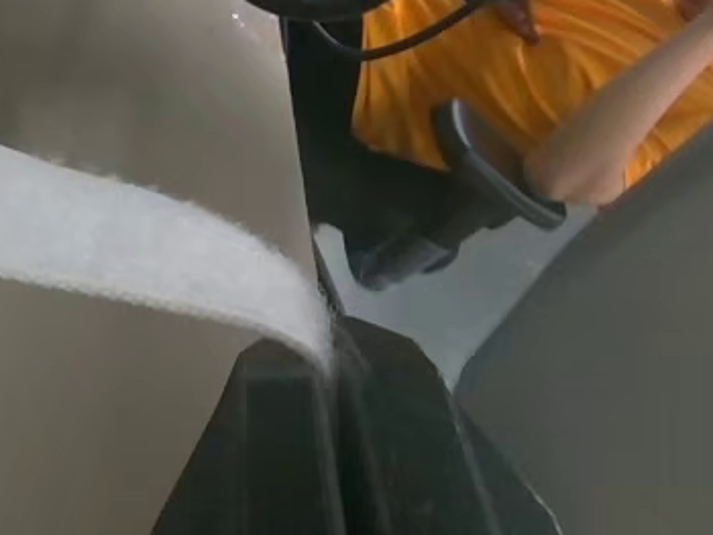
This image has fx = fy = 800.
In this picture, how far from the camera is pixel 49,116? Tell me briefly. Relative to the camera, pixel 49,116 sits at a depth of 0.213 m.
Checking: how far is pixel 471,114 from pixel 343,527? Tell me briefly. The segment joining pixel 471,114 and pixel 343,527 has a length of 0.916 m.
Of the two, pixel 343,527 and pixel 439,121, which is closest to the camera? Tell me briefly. In the comparison between pixel 343,527 and pixel 439,121, the closer to the camera is pixel 343,527.
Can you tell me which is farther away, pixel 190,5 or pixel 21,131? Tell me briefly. In this photo, of pixel 190,5 and pixel 21,131, the more distant one is pixel 190,5.
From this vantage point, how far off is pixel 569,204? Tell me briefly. Pixel 569,204 appears at a camera distance of 0.979 m.
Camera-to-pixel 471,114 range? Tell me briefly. In this image, the depth of pixel 471,114 is roughly 0.948 m.
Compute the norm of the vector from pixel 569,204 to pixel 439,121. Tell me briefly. A straight line from pixel 569,204 to pixel 439,121 would be 0.186 m long.
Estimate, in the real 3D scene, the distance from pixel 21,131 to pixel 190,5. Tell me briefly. Pixel 21,131 and pixel 190,5 are 0.104 m apart.
